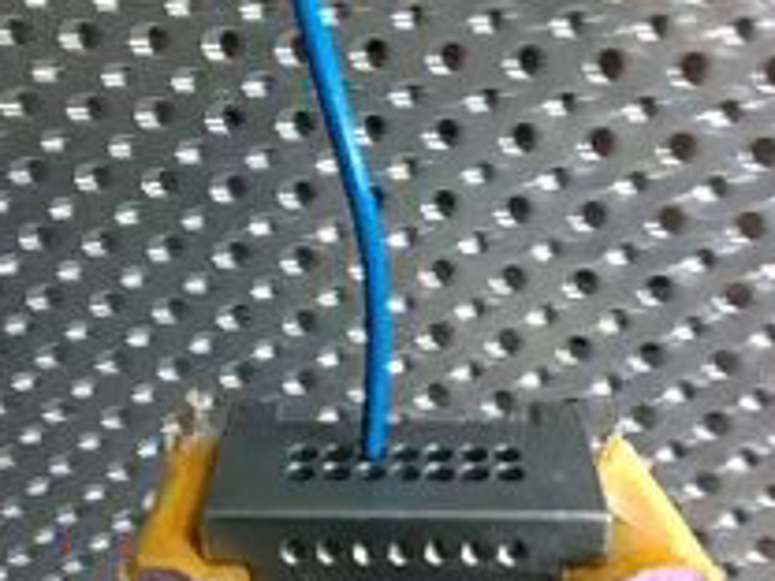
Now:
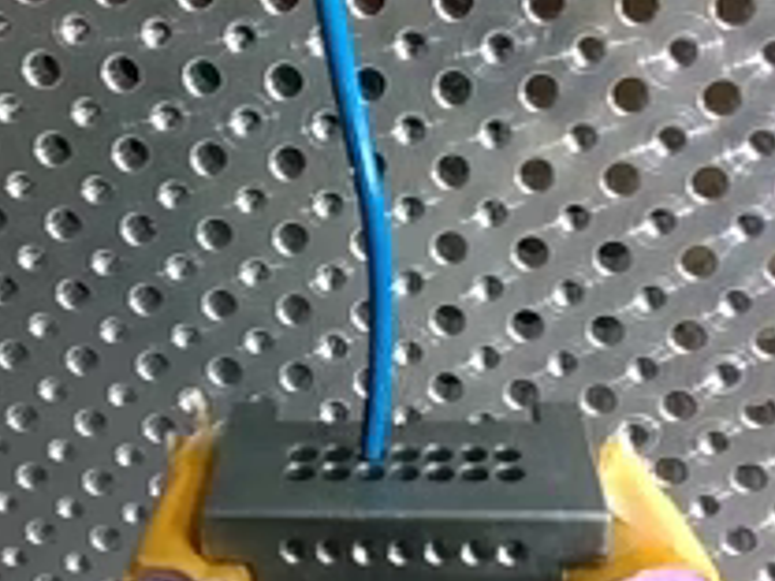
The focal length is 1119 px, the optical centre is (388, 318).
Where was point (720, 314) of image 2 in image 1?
[752, 347]
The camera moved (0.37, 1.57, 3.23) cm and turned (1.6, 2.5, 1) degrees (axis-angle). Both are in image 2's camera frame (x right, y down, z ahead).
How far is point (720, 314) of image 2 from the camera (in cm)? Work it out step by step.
In image 1: (752, 347)
Lens distortion: small
With the camera's turn undone = (752, 347) rotated by (-1.6, -2.5, -1) degrees = (700, 372)
Parallax in y = 372 - 314 = 58 px
Pixels from centre = 372 - 318 = 54 px
Depth = (focal length * move down - pixels from centre * move ahead) / parallax = (1119 * 1.57 - 54 * 3.23) / 58 = (1756.83 - 174.42) / 58 = 1582.41 / 58 = 27.3 cm
